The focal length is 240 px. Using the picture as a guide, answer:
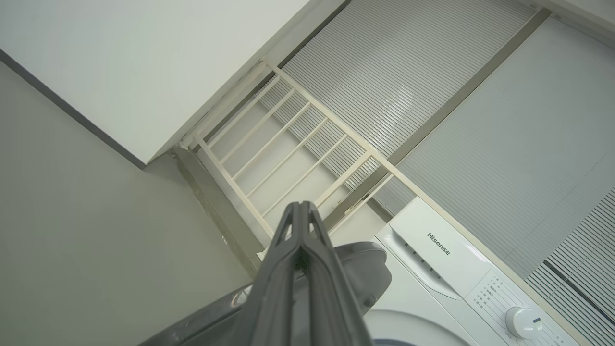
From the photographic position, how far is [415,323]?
436mm

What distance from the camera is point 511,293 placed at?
414 millimetres

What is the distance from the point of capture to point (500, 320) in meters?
0.404

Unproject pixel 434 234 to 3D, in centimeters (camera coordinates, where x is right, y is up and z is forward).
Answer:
(25.5, -13.3, 47.0)

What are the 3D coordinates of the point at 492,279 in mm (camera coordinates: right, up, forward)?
(348, -210, 429)

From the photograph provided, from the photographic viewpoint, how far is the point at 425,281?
0.446 metres

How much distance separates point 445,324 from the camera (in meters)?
0.416

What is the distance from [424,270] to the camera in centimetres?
45.4

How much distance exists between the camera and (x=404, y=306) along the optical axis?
1.443 feet

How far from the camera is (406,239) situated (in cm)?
47.1

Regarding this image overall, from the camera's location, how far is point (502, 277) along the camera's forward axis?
1.404ft
